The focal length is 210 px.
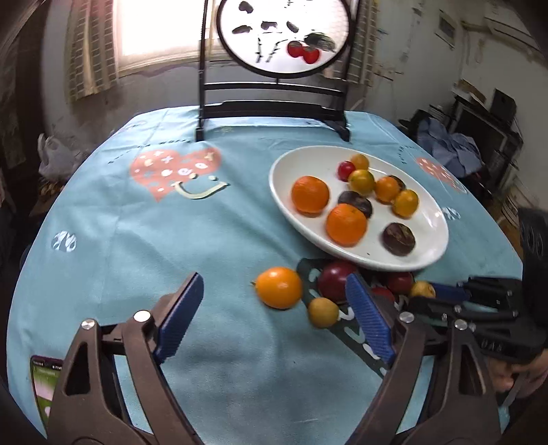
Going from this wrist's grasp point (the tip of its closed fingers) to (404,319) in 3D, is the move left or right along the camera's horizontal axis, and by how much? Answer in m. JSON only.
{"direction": "right", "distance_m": 0.054}

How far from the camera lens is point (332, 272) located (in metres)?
0.169

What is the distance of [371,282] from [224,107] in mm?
450

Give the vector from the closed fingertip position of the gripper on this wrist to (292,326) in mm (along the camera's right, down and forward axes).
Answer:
(15, 57, 29)

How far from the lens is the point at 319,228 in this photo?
23.2cm

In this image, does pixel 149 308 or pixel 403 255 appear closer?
pixel 149 308

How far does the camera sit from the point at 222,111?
43.0cm

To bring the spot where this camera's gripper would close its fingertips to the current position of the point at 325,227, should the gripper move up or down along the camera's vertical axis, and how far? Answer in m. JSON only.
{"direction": "up", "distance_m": 0.024}

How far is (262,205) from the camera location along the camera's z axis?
0.855 ft

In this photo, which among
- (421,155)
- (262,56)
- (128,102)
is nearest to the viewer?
(262,56)

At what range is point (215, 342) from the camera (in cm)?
14.2

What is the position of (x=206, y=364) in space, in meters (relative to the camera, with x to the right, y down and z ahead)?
(-0.052, 0.114, 0.127)

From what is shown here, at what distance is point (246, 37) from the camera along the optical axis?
0.334 metres

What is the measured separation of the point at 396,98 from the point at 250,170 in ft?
4.368

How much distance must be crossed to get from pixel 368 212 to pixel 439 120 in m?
1.496

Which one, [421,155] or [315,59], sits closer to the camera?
[315,59]

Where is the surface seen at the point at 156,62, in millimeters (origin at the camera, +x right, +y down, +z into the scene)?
(-587, -771, 707)

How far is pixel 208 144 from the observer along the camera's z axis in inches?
13.97

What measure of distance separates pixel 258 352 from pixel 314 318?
0.054 m

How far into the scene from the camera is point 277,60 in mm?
376

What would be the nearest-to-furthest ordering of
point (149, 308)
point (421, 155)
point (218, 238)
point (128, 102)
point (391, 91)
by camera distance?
point (149, 308) < point (218, 238) < point (421, 155) < point (128, 102) < point (391, 91)

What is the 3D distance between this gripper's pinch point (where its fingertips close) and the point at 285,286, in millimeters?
37

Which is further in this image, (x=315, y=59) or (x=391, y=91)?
(x=391, y=91)

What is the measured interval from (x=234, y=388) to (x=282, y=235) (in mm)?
159

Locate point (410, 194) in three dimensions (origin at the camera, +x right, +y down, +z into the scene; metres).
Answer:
(0.190, -0.031, 0.247)

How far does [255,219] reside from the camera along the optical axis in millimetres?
241

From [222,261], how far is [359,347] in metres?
0.152
